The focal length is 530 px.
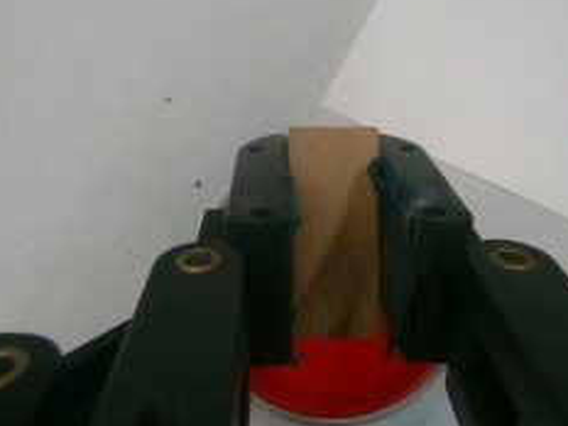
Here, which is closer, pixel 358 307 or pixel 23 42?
pixel 358 307

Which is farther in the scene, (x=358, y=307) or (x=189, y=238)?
(x=189, y=238)

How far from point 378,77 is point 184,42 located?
0.228ft

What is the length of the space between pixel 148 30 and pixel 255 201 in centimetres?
12.9

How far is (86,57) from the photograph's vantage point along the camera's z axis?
0.19 meters

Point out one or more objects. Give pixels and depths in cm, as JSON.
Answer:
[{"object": "wooden stamp", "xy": [334, 216], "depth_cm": 10.3}]

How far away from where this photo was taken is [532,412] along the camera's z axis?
5.8 centimetres

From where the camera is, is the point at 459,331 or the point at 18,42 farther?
the point at 18,42

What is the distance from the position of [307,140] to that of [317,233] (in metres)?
0.02

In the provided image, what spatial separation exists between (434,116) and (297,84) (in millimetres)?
48

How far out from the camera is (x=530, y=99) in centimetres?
17.5

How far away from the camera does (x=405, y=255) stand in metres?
0.09

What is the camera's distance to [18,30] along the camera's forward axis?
196mm

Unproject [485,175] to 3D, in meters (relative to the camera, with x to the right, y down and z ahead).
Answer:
(0.066, -0.012, 0.170)

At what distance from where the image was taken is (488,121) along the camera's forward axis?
175 millimetres

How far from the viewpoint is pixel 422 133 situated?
175 mm

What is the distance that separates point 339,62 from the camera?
183mm

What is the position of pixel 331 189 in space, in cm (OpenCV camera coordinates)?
(0.9, -0.5, 10.3)
